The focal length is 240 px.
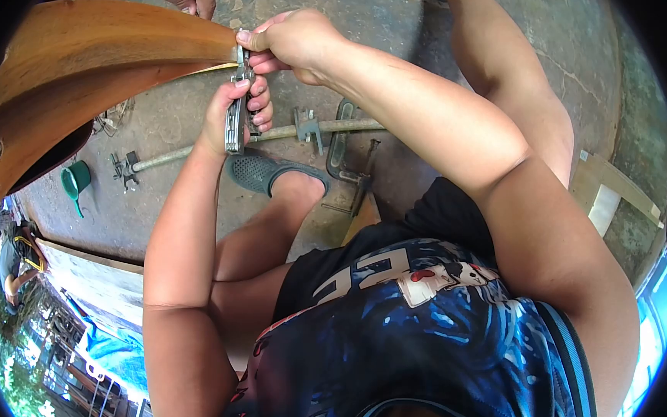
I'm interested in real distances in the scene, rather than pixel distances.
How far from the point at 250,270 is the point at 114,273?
1.010 m

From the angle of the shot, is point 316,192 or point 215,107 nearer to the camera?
point 215,107

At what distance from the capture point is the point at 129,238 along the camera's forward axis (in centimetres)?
78.5

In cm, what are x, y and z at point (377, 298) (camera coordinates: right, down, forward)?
(3.7, 7.3, 18.2)

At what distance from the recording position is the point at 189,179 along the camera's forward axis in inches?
9.87

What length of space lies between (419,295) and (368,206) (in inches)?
18.19

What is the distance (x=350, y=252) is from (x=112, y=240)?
123.7 centimetres

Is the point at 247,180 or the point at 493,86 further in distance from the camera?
the point at 247,180

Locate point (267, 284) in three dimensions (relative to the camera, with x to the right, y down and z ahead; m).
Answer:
(-0.104, 0.120, 0.353)

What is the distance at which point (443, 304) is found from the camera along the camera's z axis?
151 mm

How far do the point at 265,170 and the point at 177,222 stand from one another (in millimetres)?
342

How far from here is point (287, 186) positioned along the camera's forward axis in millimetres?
541

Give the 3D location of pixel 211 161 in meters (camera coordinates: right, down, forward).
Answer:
(-0.155, -0.062, 0.270)

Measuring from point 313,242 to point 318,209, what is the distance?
0.125 m

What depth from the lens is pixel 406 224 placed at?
1.343 feet

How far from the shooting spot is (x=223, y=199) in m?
0.688

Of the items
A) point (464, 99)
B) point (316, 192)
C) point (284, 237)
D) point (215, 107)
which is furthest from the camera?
point (316, 192)

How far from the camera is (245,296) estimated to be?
0.326 meters

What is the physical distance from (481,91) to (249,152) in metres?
0.562

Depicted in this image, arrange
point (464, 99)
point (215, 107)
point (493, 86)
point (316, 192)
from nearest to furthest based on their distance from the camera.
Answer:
point (464, 99) → point (215, 107) → point (493, 86) → point (316, 192)

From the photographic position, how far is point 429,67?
486 mm

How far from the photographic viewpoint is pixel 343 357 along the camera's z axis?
0.157 meters

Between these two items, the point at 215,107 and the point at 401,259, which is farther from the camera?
the point at 401,259
